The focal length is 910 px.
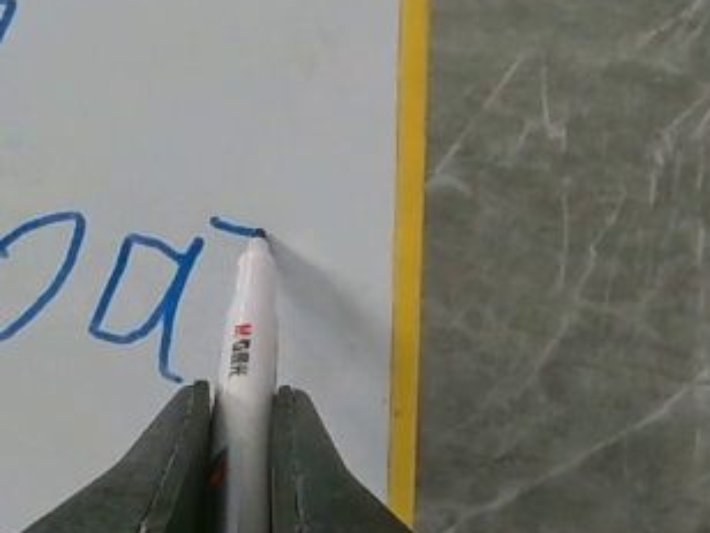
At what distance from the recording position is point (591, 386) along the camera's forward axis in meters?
0.481

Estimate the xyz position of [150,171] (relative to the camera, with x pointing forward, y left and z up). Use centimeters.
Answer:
(20.3, 4.6, 2.1)

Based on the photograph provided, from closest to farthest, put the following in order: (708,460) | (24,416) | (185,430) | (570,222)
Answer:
(185,430) < (24,416) < (708,460) < (570,222)

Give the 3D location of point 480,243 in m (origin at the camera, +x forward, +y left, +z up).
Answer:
(0.506, -0.068, 0.012)

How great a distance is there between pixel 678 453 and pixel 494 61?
24.2 centimetres

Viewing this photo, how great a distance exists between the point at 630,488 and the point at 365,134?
332 millimetres

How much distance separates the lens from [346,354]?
205 millimetres

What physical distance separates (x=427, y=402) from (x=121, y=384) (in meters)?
0.282

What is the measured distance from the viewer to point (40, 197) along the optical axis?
0.678 ft

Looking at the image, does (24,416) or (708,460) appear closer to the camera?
(24,416)

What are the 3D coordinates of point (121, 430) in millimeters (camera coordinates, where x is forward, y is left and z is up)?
(214, 57, -40)

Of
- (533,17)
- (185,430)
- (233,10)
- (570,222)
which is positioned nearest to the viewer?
(185,430)

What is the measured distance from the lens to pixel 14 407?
0.705 ft

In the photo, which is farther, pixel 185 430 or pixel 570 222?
pixel 570 222

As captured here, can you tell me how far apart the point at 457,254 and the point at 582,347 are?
8.2 cm

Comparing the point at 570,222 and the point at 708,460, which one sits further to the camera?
the point at 570,222

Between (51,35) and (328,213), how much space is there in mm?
74

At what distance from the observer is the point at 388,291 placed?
20.1 centimetres

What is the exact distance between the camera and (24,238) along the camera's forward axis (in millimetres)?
209

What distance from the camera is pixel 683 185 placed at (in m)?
0.520

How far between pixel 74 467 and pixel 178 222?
0.067 metres

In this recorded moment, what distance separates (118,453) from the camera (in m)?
0.214

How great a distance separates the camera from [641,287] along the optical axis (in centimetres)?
50.0
